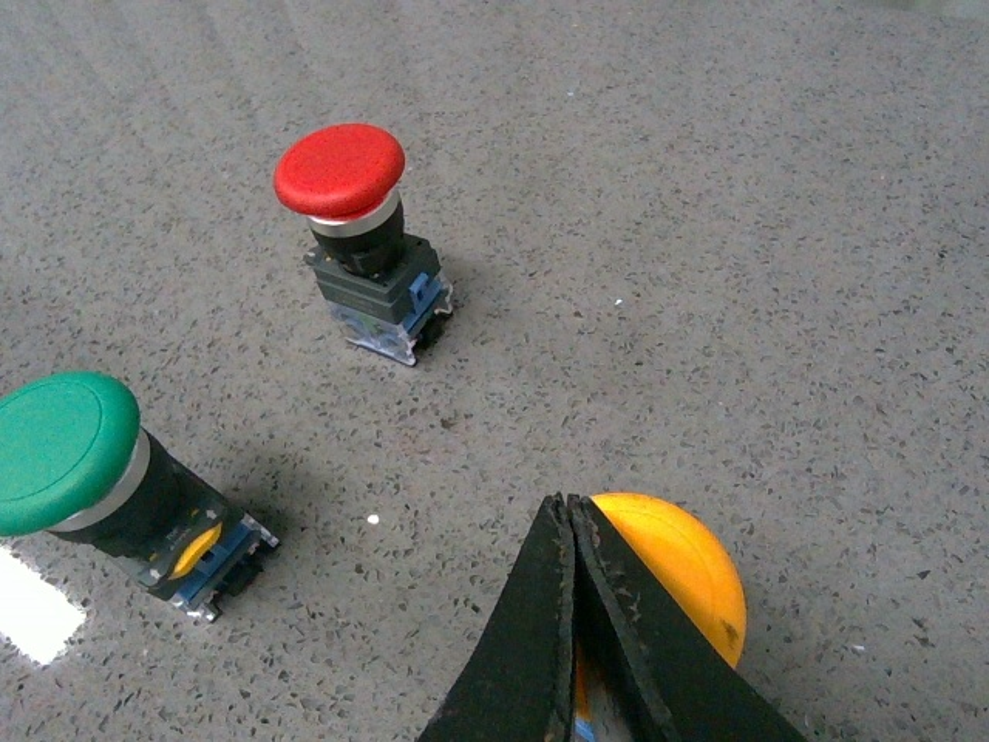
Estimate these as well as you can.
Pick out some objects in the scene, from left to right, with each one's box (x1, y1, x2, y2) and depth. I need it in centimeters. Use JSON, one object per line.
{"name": "green push button", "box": [0, 373, 141, 535], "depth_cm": 13.0}
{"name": "yellow push button", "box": [170, 524, 221, 580], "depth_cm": 15.0}
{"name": "red push button", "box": [274, 124, 405, 221], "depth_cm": 16.6}

